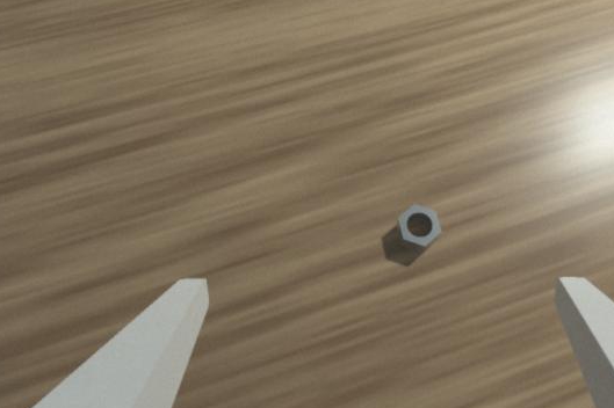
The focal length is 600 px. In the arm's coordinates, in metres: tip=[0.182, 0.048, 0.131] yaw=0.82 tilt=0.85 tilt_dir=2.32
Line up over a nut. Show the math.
Nut: pixel (424, 217)
Where the gripper would land, going straight down: (360, 357)
Error right in the image ≈ 0.027 m
Error up in the image ≈ 0.055 m
Image right, in the arm's axes = (cos(yaw), sin(yaw)) = (cos(0.82), sin(0.82)) = (0.682, 0.731)
Image up, in the arm's axes = (-sin(yaw), cos(yaw)) = (-0.731, 0.682)
Move = error right × image right + error up × image up = 0.027 × (0.682, 0.731) + 0.055 × (-0.731, 0.682) = (-0.022, 0.057) m
New position = tip + move = (0.182, 0.048) + (-0.022, 0.057) = (0.160, 0.105) m
Distance to move = √((-0.022)² + 0.057²) = 0.061 m
Lined up before moving (within 0.02 m)? 0.061 ≥ 0.02, so no
